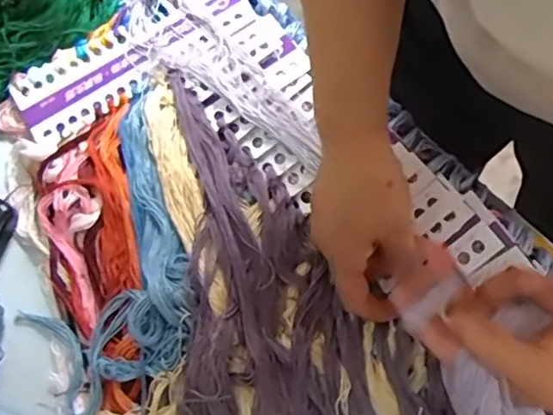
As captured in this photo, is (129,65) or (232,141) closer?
(232,141)

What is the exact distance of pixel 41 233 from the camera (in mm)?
533

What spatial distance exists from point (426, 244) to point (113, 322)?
26.7 centimetres

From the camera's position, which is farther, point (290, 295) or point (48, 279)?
point (48, 279)

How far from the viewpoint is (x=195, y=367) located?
17.75 inches

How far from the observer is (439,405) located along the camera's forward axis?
44.8cm

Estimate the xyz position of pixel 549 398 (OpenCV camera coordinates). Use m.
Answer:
(0.153, 0.107, 0.336)

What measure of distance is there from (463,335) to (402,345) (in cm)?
10.3

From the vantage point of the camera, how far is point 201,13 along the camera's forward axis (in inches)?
22.82

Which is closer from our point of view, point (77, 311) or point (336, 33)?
point (336, 33)

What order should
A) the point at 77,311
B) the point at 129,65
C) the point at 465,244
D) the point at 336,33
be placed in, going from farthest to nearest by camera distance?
the point at 129,65 > the point at 77,311 > the point at 465,244 > the point at 336,33

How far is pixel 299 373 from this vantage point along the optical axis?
442 millimetres

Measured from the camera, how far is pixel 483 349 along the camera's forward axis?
351mm

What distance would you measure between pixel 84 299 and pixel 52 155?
138 millimetres

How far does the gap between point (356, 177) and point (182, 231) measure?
0.542 feet

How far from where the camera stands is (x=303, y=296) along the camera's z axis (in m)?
0.476

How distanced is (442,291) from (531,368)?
0.065 meters

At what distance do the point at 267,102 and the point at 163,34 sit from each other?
142 millimetres

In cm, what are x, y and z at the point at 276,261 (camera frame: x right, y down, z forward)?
(0.0, 4.4, 47.8)

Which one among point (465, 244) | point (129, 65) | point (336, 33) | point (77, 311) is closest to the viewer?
point (336, 33)

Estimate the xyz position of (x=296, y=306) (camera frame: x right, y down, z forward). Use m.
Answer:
(0.016, 0.080, 0.475)

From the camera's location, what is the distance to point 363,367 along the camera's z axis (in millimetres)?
456

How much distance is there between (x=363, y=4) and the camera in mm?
362
